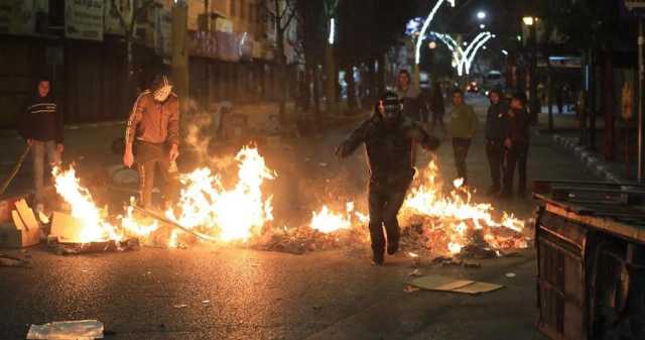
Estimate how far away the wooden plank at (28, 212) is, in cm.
1036.7
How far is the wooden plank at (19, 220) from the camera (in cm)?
1021.9
